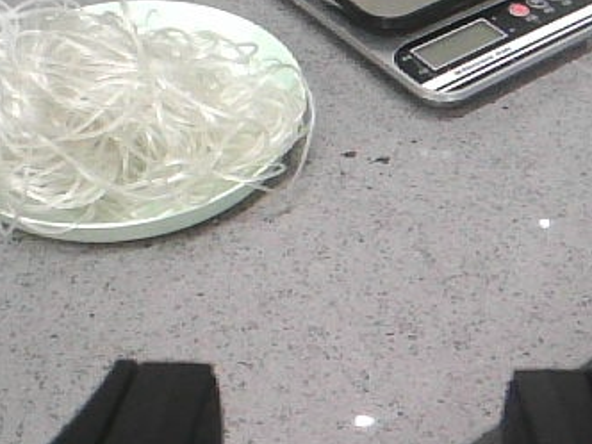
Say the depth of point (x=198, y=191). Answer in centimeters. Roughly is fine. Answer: 39 cm
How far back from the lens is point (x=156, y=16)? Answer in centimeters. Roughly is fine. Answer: 52 cm
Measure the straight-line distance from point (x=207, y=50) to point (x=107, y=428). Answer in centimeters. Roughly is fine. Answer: 34 cm
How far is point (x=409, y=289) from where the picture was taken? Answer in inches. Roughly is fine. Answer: 15 in
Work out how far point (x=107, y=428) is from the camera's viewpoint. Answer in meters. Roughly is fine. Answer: 0.10 m
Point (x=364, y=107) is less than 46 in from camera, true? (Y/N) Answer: Y
